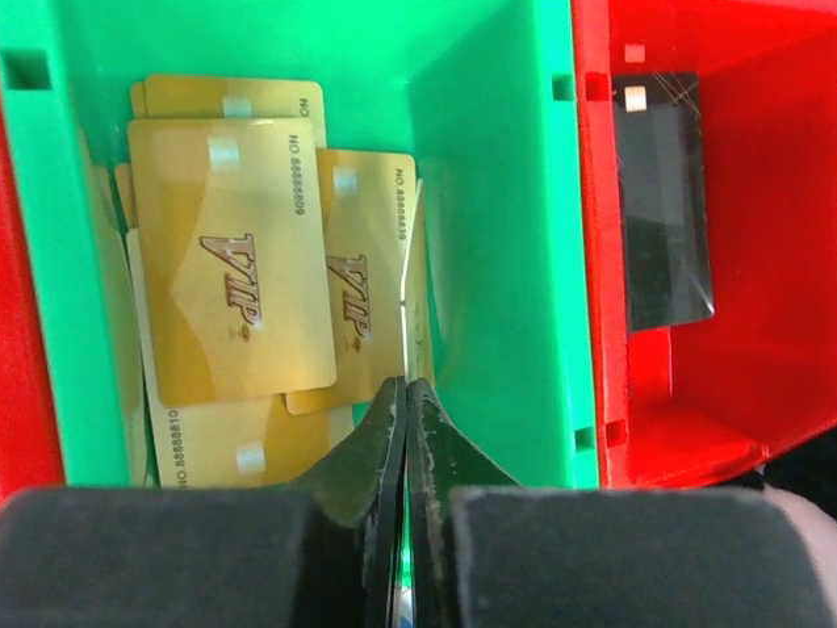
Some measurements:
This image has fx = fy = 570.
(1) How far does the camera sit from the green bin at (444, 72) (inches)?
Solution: 6.8 inches.
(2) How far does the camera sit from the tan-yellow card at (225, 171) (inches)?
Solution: 6.8 inches.
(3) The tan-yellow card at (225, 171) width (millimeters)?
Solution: 53 millimeters.
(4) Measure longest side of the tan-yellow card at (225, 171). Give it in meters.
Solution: 0.085 meters.
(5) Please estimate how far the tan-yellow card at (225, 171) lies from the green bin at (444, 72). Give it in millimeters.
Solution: 73 millimeters.
